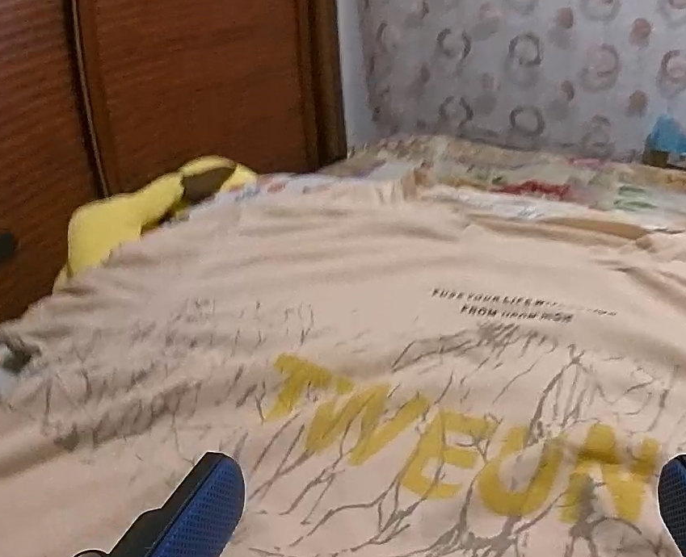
### Find the depth of the spot at pixel (514, 497). Give it in centimeters.
19.3 cm

### What's the depth of the spot at pixel (361, 395) in this frame in centimeters?
26.4 cm

### Farther one, the spot at pixel (181, 355) or the spot at pixel (515, 219)?
the spot at pixel (515, 219)

